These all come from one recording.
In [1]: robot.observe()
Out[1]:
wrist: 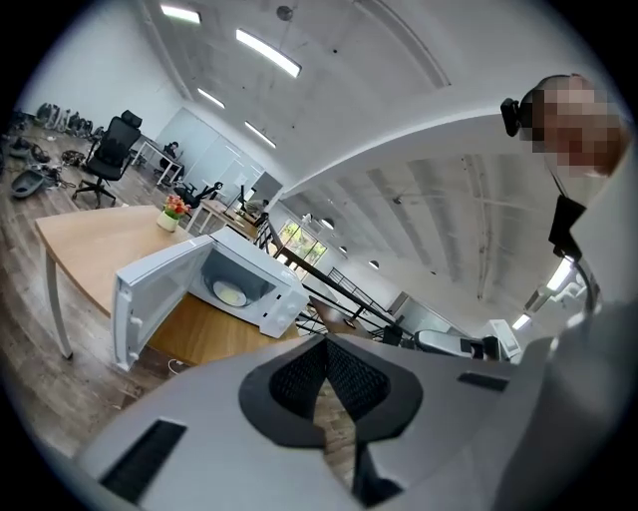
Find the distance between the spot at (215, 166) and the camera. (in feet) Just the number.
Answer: 12.3
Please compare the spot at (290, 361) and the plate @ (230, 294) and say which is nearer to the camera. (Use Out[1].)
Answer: spot at (290, 361)
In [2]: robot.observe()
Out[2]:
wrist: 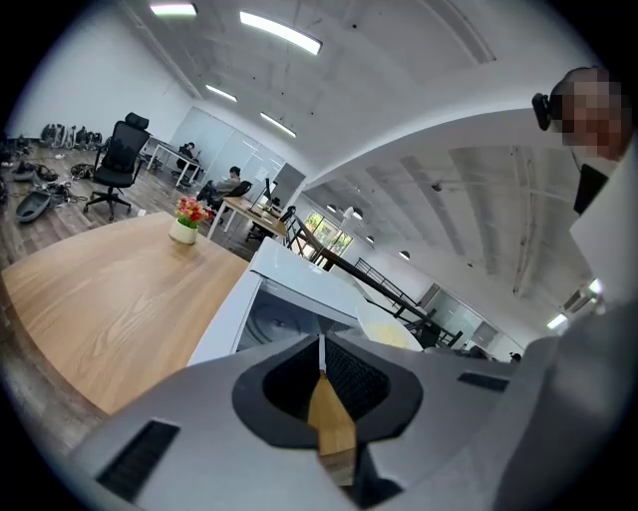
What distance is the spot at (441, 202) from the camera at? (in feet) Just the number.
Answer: 9.5
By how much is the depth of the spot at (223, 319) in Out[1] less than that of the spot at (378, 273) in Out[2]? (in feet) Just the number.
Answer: 18.4
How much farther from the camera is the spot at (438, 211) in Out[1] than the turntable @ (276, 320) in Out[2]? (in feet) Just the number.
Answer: 7.2
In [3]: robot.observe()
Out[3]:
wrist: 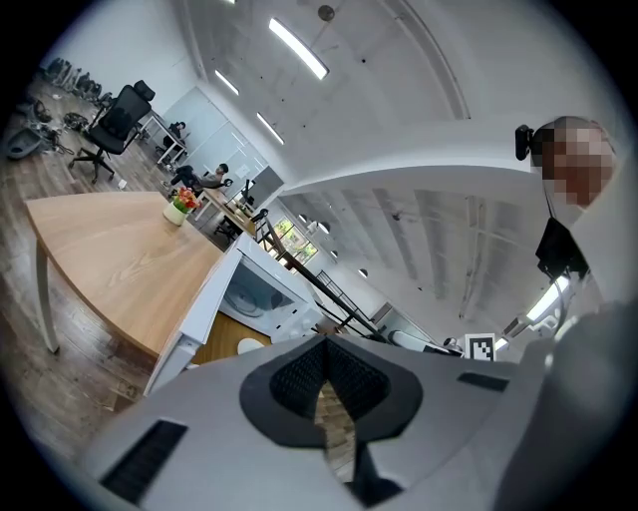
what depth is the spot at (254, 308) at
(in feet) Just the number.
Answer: 2.1
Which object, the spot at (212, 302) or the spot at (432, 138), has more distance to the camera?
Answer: spot at (432, 138)
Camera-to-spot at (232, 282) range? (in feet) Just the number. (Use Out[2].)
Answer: 1.8
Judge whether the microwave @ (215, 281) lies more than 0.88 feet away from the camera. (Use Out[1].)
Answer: yes
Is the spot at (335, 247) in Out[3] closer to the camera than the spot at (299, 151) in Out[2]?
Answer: no
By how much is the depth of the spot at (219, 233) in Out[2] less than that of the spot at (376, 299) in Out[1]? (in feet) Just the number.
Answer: 12.8
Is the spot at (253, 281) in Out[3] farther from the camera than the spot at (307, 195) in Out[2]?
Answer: no
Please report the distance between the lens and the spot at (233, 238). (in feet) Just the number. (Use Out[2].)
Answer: 8.8
